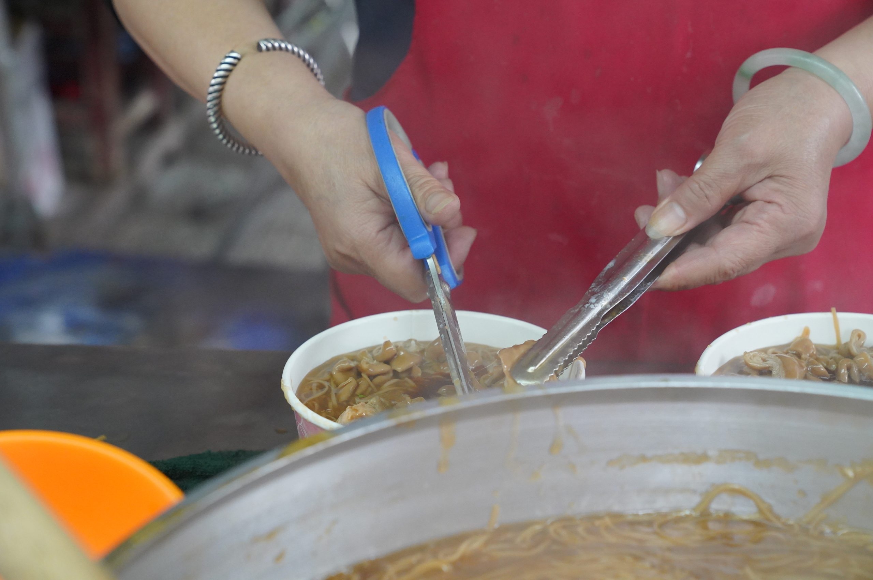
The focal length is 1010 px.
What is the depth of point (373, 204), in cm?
51.5
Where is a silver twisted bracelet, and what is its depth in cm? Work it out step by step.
Location: (226, 74)
Edge pixels: (210, 126), (289, 42)
Size in the image = sqrt((289 - 210)^2 + (126 - 42)^2) = 115 px
Real size: about 6.5 cm
Depth = focal length * real size / size in the image = 1010 * 6.5 / 115 = 57.1 cm
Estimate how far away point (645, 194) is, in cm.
62.3
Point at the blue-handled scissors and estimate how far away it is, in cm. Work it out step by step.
Location: (422, 242)
Edge pixels: (374, 109), (471, 392)
Size in the image = sqrt((471 - 374)^2 + (392 - 109)^2) = 299 px
Real size: about 14.2 cm
Depth = focal length * real size / size in the image = 1010 * 14.2 / 299 = 48.0 cm
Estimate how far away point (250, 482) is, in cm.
32.3
